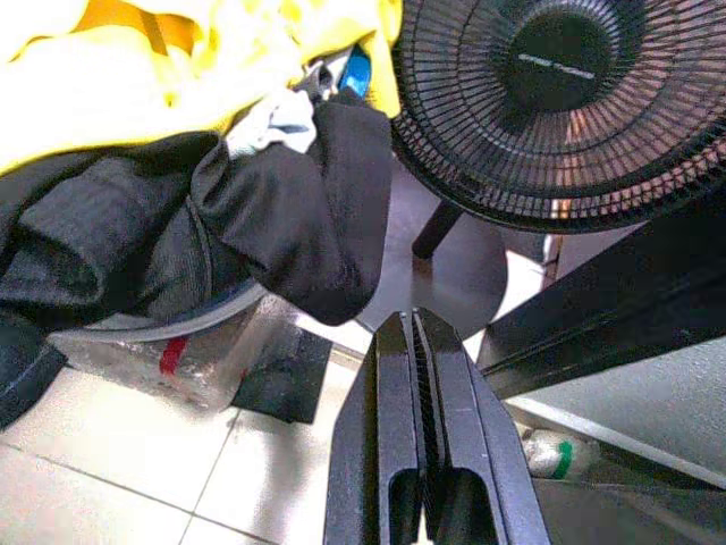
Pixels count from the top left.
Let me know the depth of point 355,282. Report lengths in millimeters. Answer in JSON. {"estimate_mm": 246}
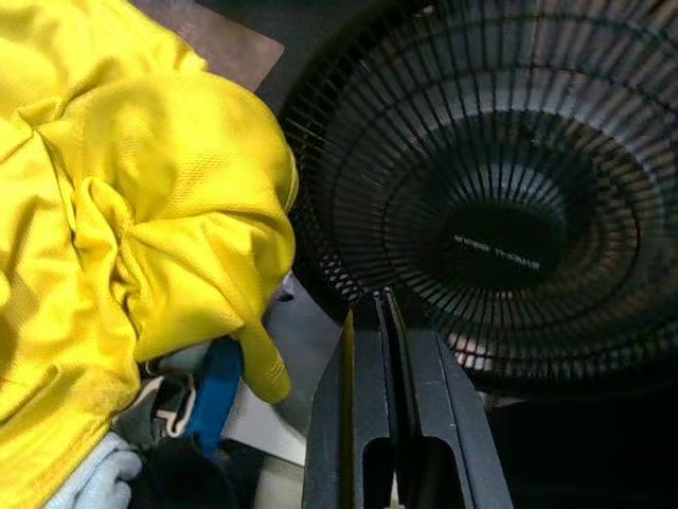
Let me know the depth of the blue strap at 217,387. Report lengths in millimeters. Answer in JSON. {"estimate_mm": 149}
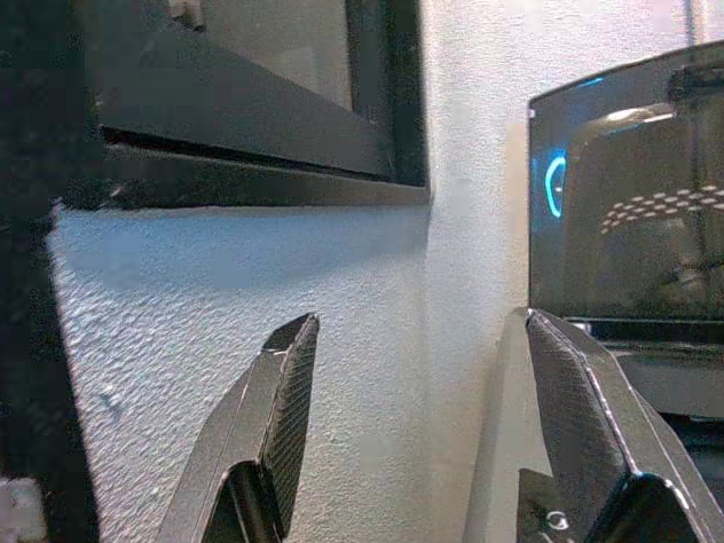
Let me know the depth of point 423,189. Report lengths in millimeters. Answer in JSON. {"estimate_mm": 645}
